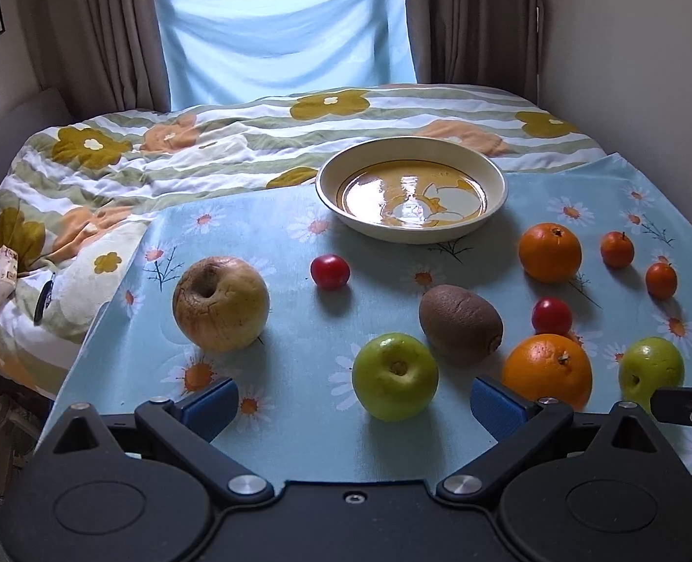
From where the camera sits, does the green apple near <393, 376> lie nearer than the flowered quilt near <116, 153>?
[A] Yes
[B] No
A
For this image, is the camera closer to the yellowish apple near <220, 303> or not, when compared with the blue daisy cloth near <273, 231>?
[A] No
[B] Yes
B
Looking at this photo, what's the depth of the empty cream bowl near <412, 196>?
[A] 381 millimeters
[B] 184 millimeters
A
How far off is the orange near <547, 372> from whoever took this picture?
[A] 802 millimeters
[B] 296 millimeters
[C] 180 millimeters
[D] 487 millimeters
C
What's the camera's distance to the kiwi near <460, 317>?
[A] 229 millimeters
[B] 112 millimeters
A
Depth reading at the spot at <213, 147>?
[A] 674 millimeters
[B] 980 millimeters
B
